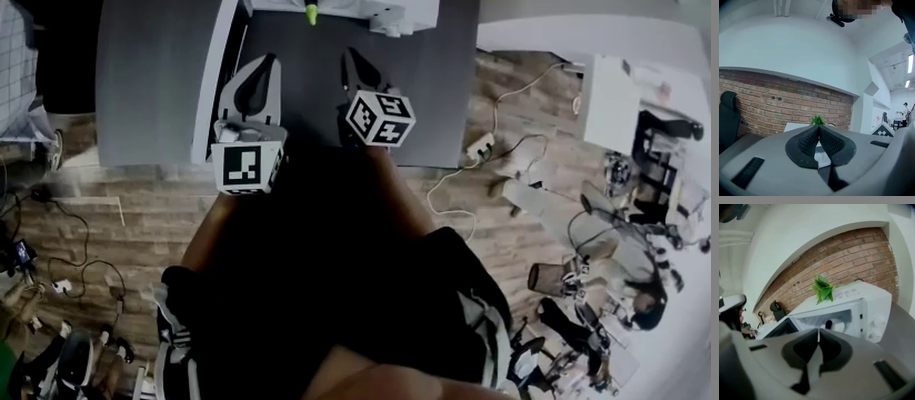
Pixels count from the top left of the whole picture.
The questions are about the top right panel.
Input: Between the spot at pixel (823, 101) and the spot at pixel (783, 103), which is further from where the shot was taken?
Options: the spot at pixel (783, 103) | the spot at pixel (823, 101)
Output: the spot at pixel (823, 101)
Input: does the brick wall @ (772, 107) sit further than 210 millimeters away from the lens
Options: No | Yes
Output: Yes
Input: The spot at pixel (815, 72) is how far from the camera?
Options: 286 millimeters | 81 millimeters | 152 millimeters | 537 millimeters
Output: 537 millimeters
Input: depth of the spot at pixel (809, 92)
Options: 330 millimeters | 1248 millimeters | 642 millimeters
Output: 642 millimeters
Input: How far from the camera would you say the spot at pixel (783, 54) is?
Options: 219 millimeters | 874 millimeters | 110 millimeters | 438 millimeters
Output: 438 millimeters
Input: Looking at this photo, what's the depth of the spot at pixel (790, 82)?
Options: 950 millimeters | 576 millimeters
Output: 576 millimeters
Input: Where along the depth axis is the spot at pixel (819, 118), counting from the camera?
Options: 241 millimeters | 167 millimeters | 349 millimeters
Output: 349 millimeters
Input: How far apart are the brick wall @ (772, 107) and the spot at pixel (790, 82) in real space, point to point?
Options: 87 millimeters | 165 millimeters | 314 millimeters | 46 millimeters
Output: 314 millimeters
